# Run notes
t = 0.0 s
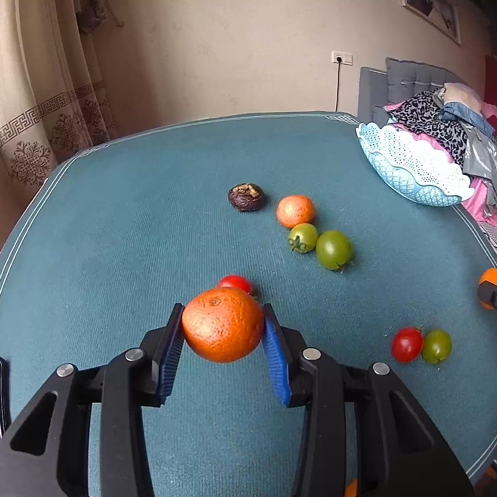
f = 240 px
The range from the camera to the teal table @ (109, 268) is 22.3 cm.
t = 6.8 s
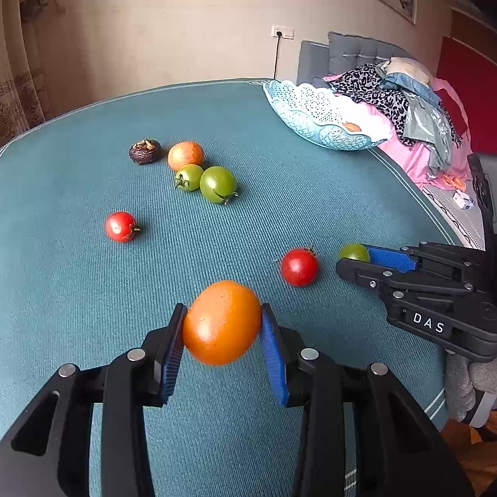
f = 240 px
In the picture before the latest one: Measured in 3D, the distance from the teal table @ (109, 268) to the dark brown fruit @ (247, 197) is 16.4 cm.
